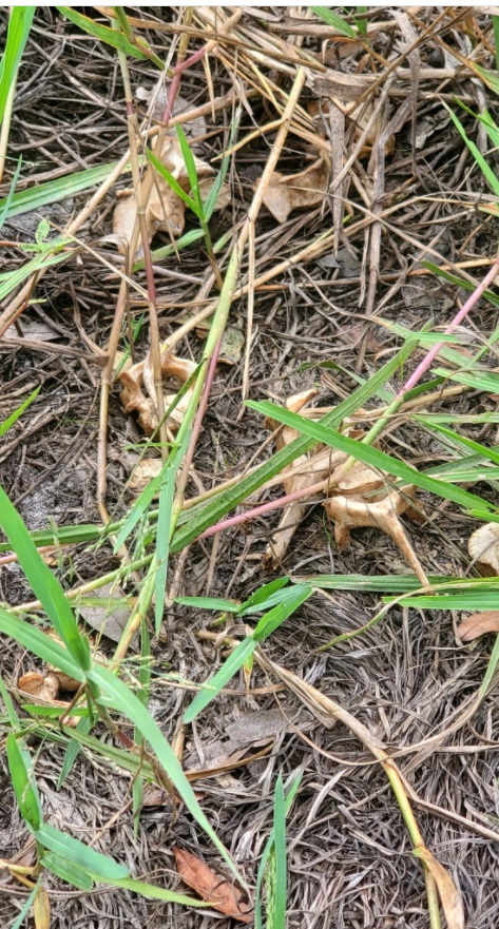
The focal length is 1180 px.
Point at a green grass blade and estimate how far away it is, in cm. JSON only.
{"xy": [281, 459], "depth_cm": 51.7}
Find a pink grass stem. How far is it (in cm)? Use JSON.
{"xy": [263, 509], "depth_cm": 52.7}
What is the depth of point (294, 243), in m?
0.606
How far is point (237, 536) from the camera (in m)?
0.542
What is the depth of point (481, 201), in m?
0.593
